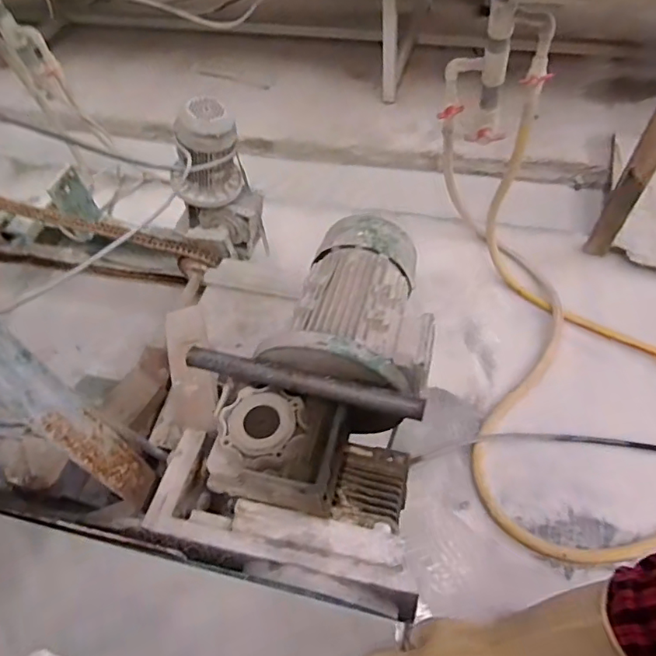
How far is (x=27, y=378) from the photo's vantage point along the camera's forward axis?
47.3 centimetres

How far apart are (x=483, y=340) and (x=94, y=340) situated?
112.6 cm

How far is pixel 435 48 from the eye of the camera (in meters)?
2.377

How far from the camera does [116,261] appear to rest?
1.549m

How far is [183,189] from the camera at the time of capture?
4.419ft

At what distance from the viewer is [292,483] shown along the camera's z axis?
1.794ft

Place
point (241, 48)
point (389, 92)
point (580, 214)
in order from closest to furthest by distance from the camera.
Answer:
1. point (580, 214)
2. point (389, 92)
3. point (241, 48)

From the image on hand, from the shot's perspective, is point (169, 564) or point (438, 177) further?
point (438, 177)

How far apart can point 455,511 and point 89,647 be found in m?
0.903

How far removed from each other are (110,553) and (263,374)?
0.240 m

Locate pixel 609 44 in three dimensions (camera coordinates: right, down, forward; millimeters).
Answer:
(1163, -1174, 2101)

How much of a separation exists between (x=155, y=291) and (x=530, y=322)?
1120 mm

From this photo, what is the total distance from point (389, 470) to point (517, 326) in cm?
100.8

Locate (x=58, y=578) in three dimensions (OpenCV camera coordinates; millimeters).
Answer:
(-273, 252, 552)

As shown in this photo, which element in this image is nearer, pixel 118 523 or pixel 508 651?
pixel 508 651

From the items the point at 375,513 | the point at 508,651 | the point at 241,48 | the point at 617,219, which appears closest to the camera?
the point at 508,651

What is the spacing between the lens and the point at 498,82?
1269 millimetres

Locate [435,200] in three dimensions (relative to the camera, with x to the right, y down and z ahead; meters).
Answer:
(0.391, -0.469, 1.888)

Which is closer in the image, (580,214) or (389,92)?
(580,214)

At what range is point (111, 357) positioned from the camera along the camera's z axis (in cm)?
156.9

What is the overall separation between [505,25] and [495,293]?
72.7 cm

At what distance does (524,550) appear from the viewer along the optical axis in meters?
1.197

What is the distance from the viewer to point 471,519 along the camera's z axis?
1236 mm
